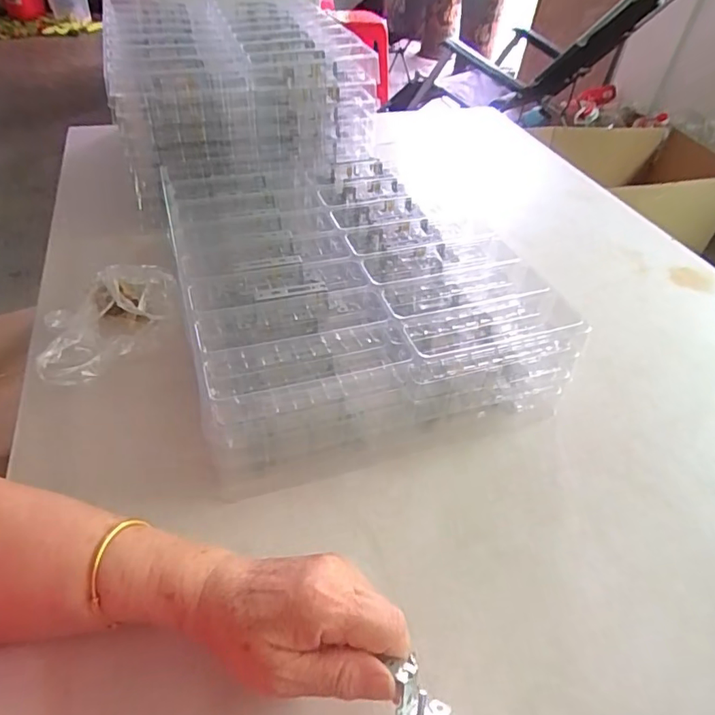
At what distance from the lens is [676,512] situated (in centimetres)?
45.3

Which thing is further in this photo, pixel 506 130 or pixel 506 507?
pixel 506 130

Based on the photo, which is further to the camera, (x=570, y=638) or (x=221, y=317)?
(x=221, y=317)

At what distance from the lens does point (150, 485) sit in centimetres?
44.5

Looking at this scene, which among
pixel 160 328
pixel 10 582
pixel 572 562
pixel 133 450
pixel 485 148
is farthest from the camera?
pixel 485 148

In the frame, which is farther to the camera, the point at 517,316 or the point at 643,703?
the point at 517,316

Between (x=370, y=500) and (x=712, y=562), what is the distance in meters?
0.285

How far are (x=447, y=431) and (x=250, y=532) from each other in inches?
8.07

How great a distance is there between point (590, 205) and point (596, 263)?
0.195 metres

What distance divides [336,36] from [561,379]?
0.630 meters

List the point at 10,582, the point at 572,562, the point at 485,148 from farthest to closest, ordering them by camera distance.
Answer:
the point at 485,148 > the point at 572,562 > the point at 10,582

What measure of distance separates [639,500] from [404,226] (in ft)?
1.238

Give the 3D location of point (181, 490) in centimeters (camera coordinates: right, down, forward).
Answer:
(-15.2, 11.5, 43.9)

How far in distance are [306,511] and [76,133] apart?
888mm

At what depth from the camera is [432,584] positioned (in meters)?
0.395

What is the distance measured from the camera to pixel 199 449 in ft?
1.523

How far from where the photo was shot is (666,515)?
45.0 cm

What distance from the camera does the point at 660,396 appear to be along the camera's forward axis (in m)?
0.555

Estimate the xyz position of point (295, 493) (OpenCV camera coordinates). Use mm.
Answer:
(-54, 118, 441)

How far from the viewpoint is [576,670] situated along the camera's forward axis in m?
0.356

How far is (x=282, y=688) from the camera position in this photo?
275 mm

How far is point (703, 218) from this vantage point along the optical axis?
6.467ft

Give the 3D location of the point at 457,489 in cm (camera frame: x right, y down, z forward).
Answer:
(8.9, 11.8, 45.4)
